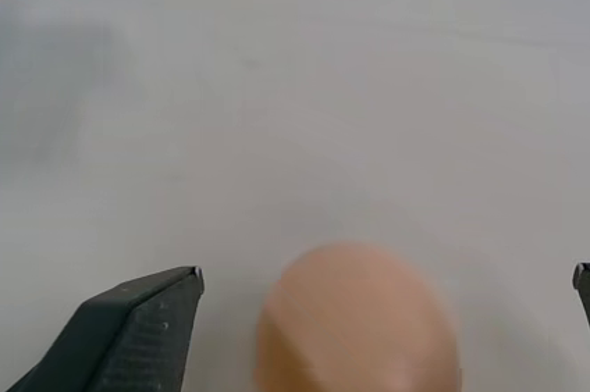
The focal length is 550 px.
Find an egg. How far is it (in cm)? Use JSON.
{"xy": [358, 363], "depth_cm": 10.1}
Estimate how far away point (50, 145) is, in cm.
18.2
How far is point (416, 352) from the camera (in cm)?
10.5
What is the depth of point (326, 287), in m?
0.110
